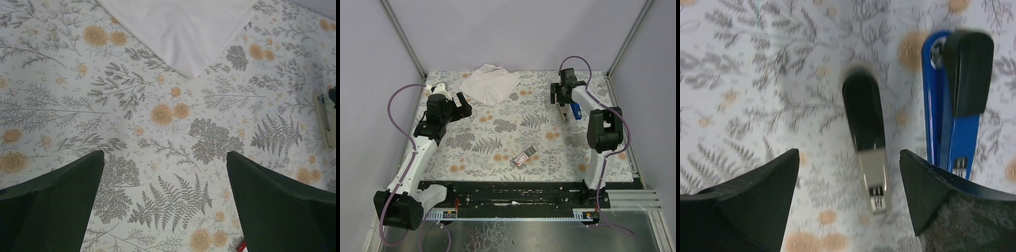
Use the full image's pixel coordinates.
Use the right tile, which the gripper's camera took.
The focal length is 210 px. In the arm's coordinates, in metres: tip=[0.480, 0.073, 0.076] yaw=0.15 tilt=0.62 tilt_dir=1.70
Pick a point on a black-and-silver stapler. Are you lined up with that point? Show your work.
Black-and-silver stapler: pixel (866, 129)
Spot straight below the gripper: (848, 129)
Error right in the picture: about 0.013 m
Error up in the picture: about 0.014 m
Picture right, in the arm's axes = (cos(yaw), sin(yaw)) = (cos(0.15), sin(0.15)) = (0.989, 0.149)
Picture up, in the arm's axes = (-sin(yaw), cos(yaw)) = (-0.149, 0.989)
Move = error right * picture right + error up * picture up = 0.013 * (0.989, 0.149) + 0.014 * (-0.149, 0.989) = (0.011, 0.016) m
New position = tip + move = (0.480, 0.073) + (0.011, 0.016) = (0.491, 0.089) m
Distance to move = sqrt(0.011^2 + 0.016^2) = 0.019 m
Lined up (within 0.02 m)? 0.019 < 0.02, so yes
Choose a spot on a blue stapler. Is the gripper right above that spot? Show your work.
Blue stapler: pixel (953, 99)
Spot straight below the gripper: (848, 129)
Error right in the picture: about 0.082 m
Error up in the picture: about 0.036 m
Picture right, in the arm's axes = (cos(yaw), sin(yaw)) = (cos(0.15), sin(0.15)) = (0.989, 0.149)
Picture up, in the arm's axes = (-sin(yaw), cos(yaw)) = (-0.149, 0.989)
Move = error right * picture right + error up * picture up = 0.082 * (0.989, 0.149) + 0.036 * (-0.149, 0.989) = (0.076, 0.048) m
New position = tip + move = (0.480, 0.073) + (0.076, 0.048) = (0.556, 0.121) m
Distance to move = sqrt(0.076^2 + 0.048^2) = 0.090 m
Lined up (within 0.02 m)? 0.090 >= 0.02, so no
